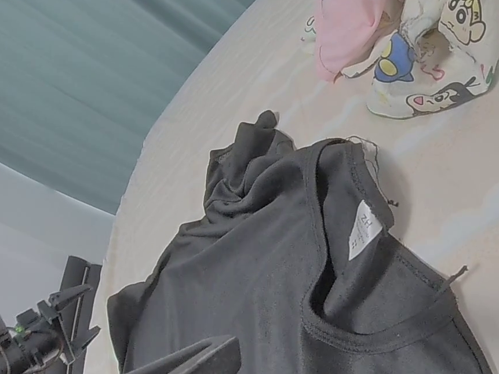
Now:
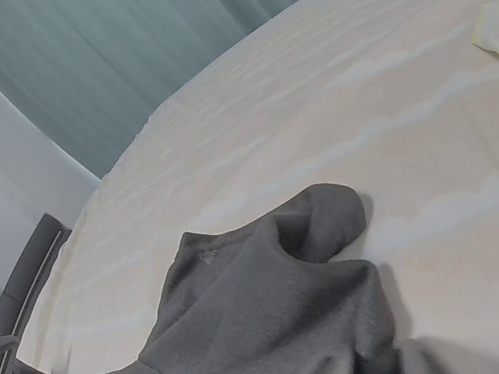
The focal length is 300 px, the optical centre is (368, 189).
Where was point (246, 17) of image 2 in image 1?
[201, 40]
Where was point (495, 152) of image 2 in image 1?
[300, 93]
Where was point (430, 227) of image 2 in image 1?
[281, 124]
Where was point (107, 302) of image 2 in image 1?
[164, 237]
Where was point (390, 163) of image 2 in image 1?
[273, 110]
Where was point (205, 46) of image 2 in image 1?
[173, 72]
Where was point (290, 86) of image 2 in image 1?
[239, 89]
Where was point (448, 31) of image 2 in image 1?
[300, 42]
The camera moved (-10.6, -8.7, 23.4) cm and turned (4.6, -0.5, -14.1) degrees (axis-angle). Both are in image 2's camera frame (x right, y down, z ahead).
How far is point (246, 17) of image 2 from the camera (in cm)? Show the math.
Match in image 1: (201, 40)
Lens distortion: too large to triangulate
Depth ≈ 118.4 cm
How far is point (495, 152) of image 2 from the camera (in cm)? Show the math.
Match in image 1: (300, 93)
Lens distortion: too large to triangulate
Depth ≈ 12.2 cm
